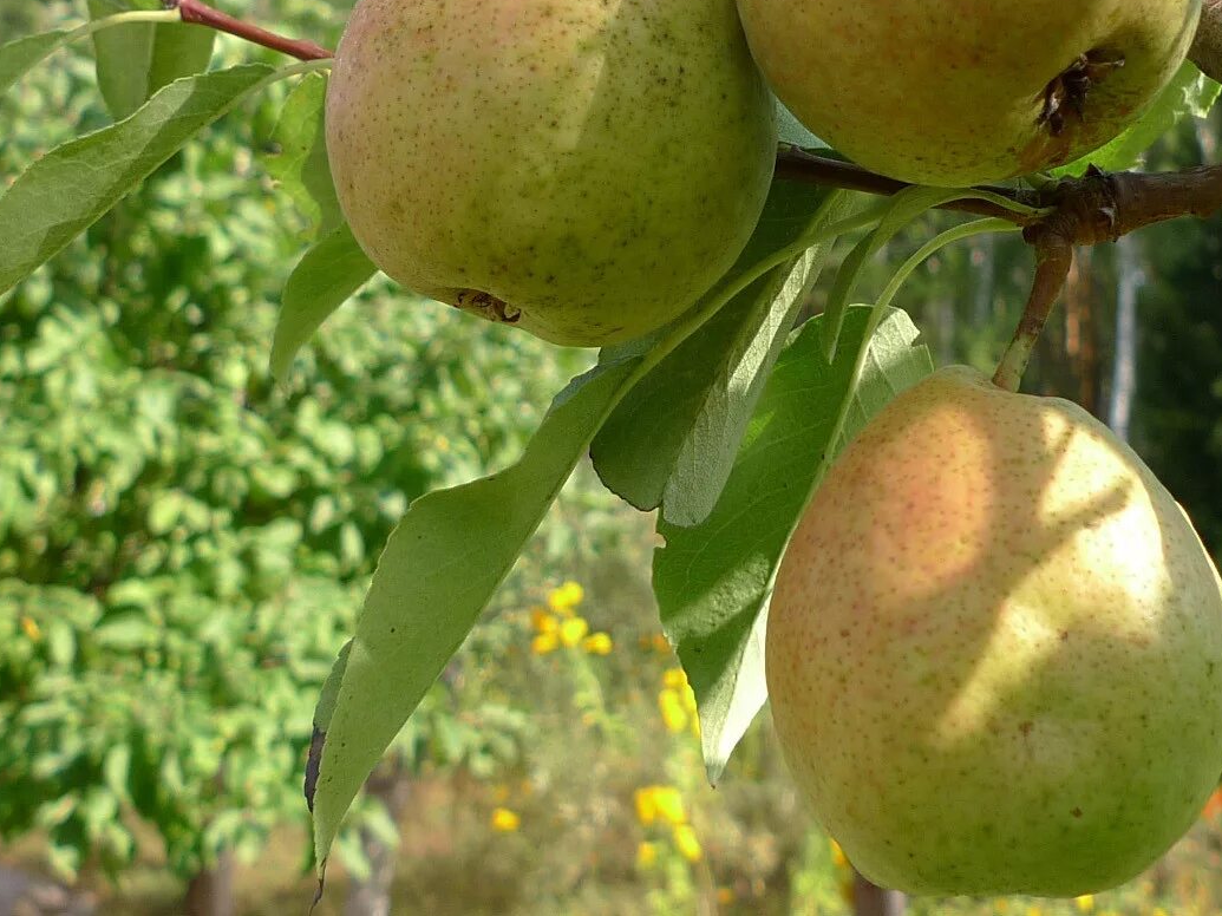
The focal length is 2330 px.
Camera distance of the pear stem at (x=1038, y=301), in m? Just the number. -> 0.332
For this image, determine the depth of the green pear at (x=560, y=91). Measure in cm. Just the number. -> 28.7
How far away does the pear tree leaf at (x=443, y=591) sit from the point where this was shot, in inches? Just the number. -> 12.9
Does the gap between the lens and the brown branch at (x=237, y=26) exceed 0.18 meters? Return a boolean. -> true
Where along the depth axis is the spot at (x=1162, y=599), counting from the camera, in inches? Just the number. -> 11.7
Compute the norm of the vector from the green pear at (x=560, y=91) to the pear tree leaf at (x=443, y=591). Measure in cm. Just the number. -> 8.1
